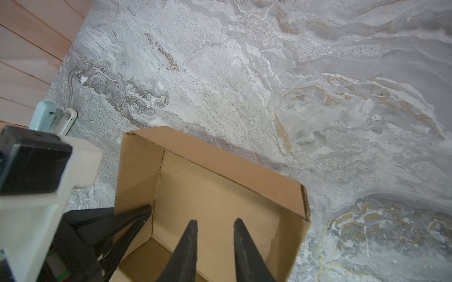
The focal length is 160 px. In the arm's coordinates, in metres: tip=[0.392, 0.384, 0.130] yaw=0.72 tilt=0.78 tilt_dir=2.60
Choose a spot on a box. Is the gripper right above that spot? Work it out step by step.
Box: at (178, 174)
Spot straight below the gripper: (240, 209)
Offset right in the picture ~ -0.072 m
Offset up in the picture ~ 0.035 m
Picture right, in the arm's axes = (cos(yaw), sin(yaw)) = (cos(0.72), sin(0.72)) = (0.752, 0.659)
Picture up, in the arm's axes = (-sin(yaw), cos(yaw)) = (-0.659, 0.752)
Move = offset right * picture right + offset up * picture up = -0.072 * (0.752, 0.659) + 0.035 * (-0.659, 0.752) = (-0.077, -0.021) m
New position = tip + move = (0.392, 0.384) + (-0.077, -0.021) = (0.315, 0.363) m
Length of the move = sqrt((-0.077)**2 + (-0.021)**2) = 0.080 m
Lined up (within 0.02 m)? 0.080 >= 0.02, so no
